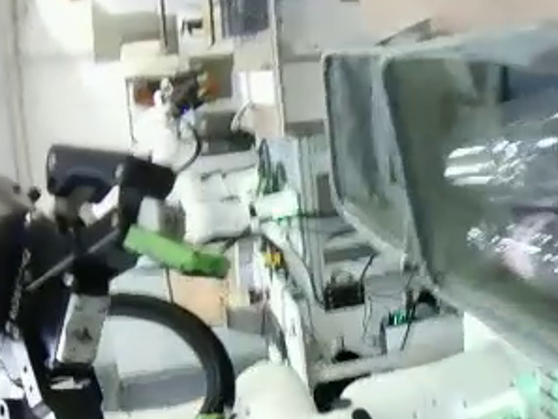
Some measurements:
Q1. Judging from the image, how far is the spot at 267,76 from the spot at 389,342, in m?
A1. About 1.06 m

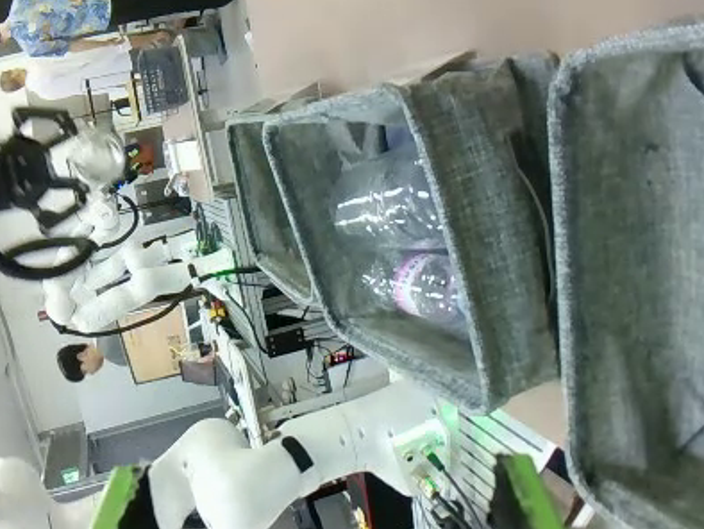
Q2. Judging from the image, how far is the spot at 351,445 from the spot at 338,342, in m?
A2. About 1.52 m

